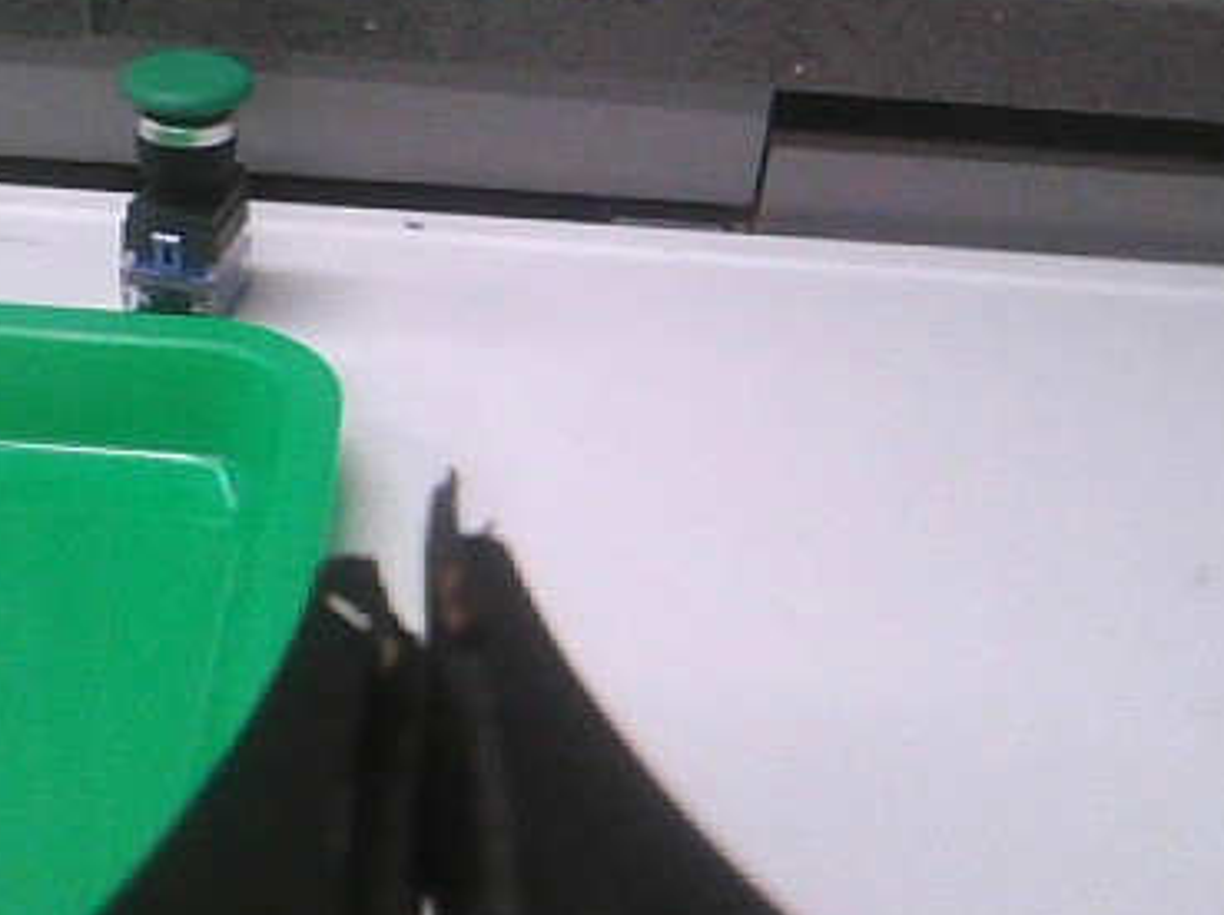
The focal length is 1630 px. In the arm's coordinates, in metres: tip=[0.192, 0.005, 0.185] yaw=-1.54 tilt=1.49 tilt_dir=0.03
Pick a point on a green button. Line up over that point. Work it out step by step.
Green button: pixel (190, 177)
Going straight down, the gripper lands: below the picture
Offset right in the picture ≈ -0.061 m
Offset up in the picture ≈ 0.333 m
Picture right, in the arm's axes = (cos(yaw), sin(yaw)) = (cos(-1.54), sin(-1.54)) = (0.031, -1.000)
Picture up, in the arm's axes = (-sin(yaw), cos(yaw)) = (1.000, 0.031)
Move = offset right × picture right + offset up × picture up = -0.061 × (0.031, -1.000) + 0.333 × (1.000, 0.031) = (0.331, 0.071) m
Target = tip + move = (0.192, 0.005) + (0.331, 0.071) = (0.523, 0.076) m
Distance to move = √(0.331² + 0.071²) = 0.339 m
Lined up before moving (within 0.02 m)? 0.339 ≥ 0.02, so no
